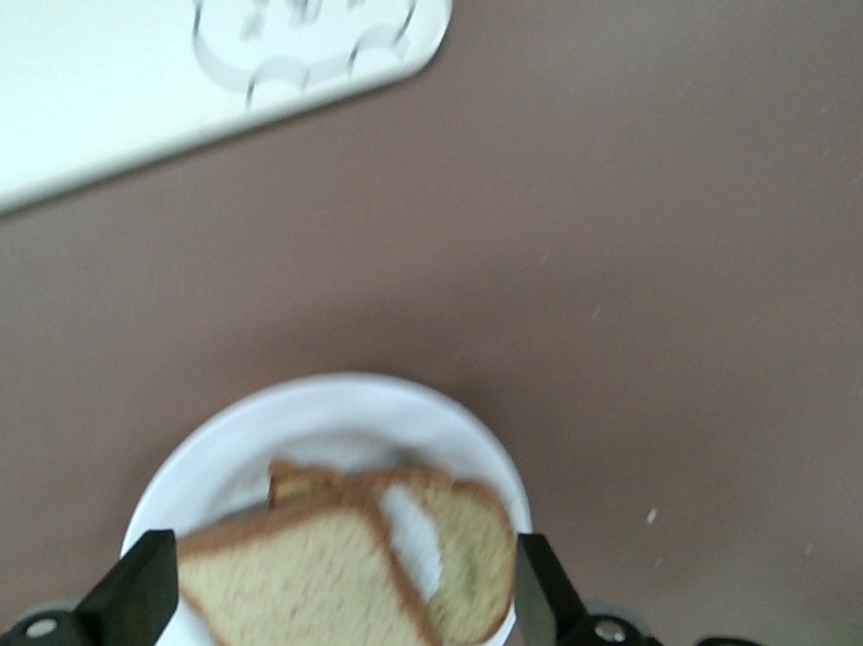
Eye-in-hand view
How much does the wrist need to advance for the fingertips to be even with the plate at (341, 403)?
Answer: 144 mm along the approach axis.
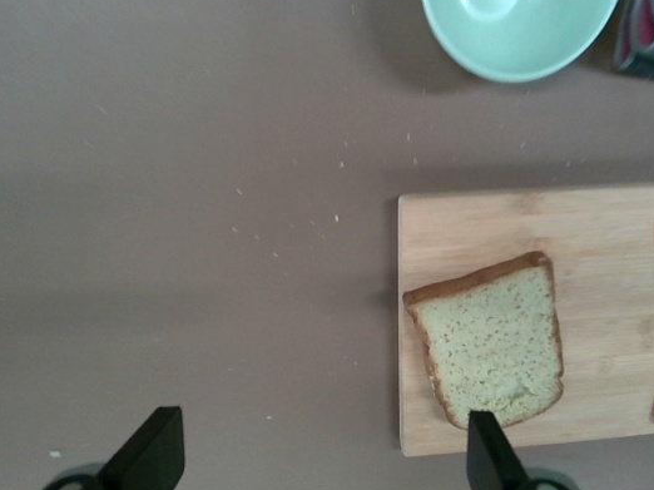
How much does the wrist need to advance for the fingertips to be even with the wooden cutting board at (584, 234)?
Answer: 216 mm along the approach axis.
